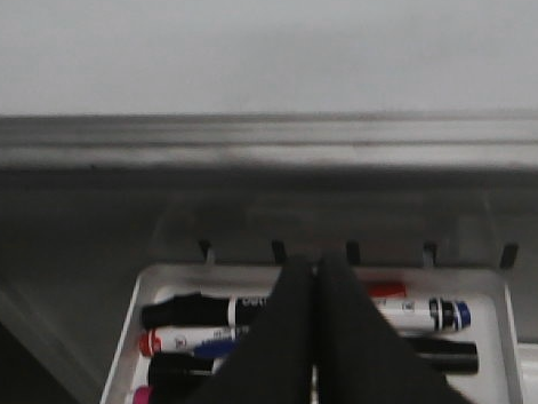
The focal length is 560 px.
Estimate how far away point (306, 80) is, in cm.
17.9
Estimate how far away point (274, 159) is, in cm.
17.7
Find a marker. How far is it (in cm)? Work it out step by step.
Location: (408, 314)
Endpoints: (421, 299), (421, 331)
Apparent span = 331 − 299 = 32 px
Real span ≈ 1.6 cm
Distance = focal length × real span / apparent span = 560 × 1.6 / 32 = 28.0 cm
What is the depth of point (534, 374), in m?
0.36
